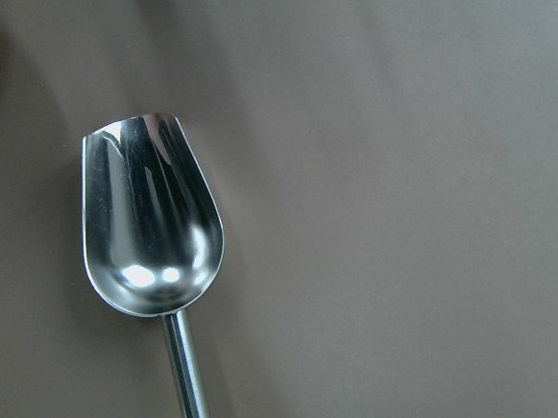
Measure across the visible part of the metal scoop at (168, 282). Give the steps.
Actual size ≈ 8.2 cm
Opposite edges: (90, 282), (211, 282)
Apparent size = 211 − 90 = 121 px
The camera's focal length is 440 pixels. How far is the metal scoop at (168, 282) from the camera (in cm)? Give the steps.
Depth = focal length × actual size ÷ apparent size = 440 × 8.2 ÷ 121 = 29.8 cm
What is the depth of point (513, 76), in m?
0.345
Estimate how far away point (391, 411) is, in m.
0.361
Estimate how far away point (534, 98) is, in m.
0.347
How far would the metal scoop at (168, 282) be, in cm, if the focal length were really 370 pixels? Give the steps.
Depth = focal length × actual size ÷ apparent size = 370 × 8.2 ÷ 121 = 25.1 cm
